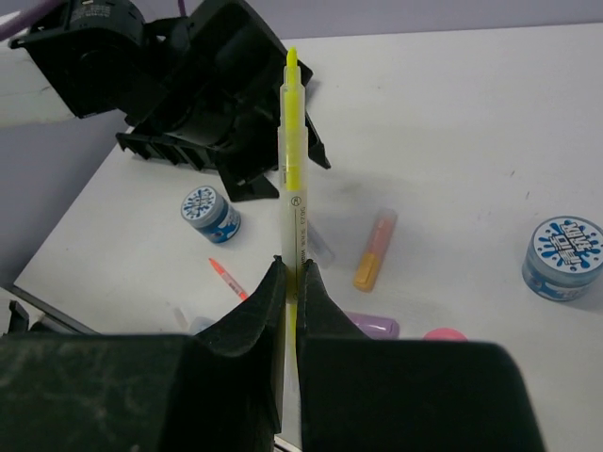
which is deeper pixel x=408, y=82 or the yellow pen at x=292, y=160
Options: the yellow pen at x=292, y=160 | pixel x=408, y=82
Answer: pixel x=408, y=82
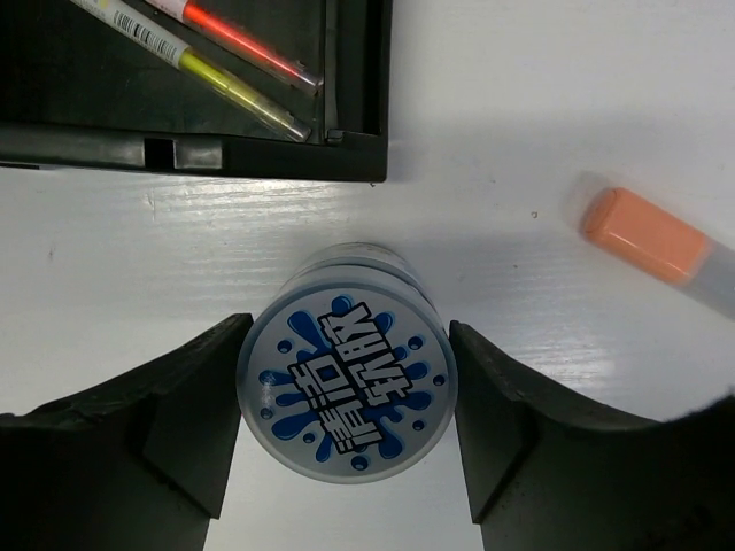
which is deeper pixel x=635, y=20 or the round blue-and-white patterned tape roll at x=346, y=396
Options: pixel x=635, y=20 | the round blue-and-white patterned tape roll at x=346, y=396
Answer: pixel x=635, y=20
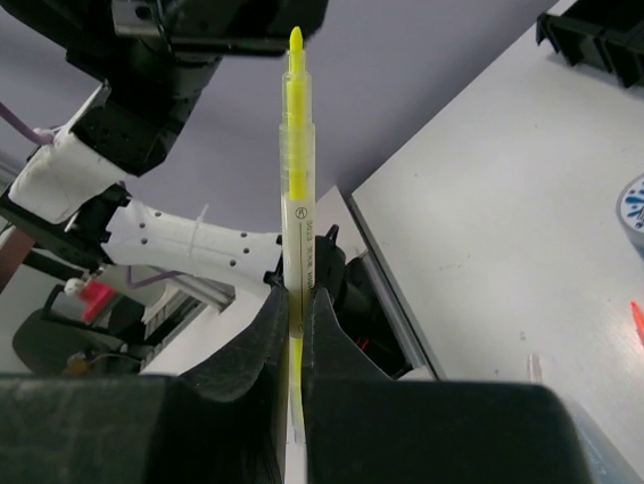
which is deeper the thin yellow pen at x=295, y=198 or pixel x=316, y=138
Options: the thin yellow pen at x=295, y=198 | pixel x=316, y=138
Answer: pixel x=316, y=138
